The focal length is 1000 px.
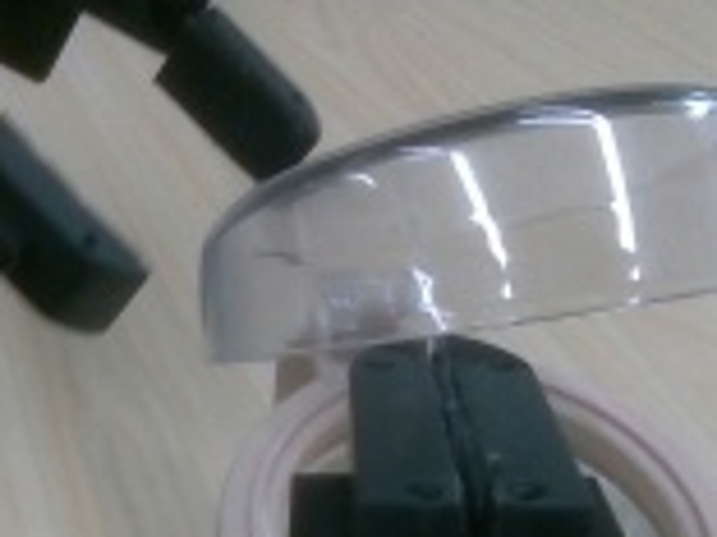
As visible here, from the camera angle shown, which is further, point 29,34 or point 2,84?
point 2,84

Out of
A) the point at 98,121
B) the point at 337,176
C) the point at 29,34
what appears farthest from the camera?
the point at 98,121

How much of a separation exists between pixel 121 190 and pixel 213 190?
35mm

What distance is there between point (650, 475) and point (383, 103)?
32.9cm

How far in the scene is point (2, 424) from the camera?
28.0 centimetres

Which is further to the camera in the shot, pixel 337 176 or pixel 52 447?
pixel 52 447

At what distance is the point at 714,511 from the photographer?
15.1cm

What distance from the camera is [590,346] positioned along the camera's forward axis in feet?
1.104

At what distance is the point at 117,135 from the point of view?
421mm

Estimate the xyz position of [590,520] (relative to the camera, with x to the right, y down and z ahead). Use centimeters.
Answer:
(1.8, 1.9, 7.5)

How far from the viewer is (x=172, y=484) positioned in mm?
269

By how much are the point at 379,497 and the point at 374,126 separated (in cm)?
37.8

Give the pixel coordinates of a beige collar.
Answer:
(287, 475)

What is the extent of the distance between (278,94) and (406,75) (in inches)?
10.46

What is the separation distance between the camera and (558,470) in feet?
0.264

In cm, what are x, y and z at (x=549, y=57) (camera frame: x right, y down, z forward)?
(9.8, -10.8, 52.8)

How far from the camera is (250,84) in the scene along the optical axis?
0.237 meters

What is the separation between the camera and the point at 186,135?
0.426 metres
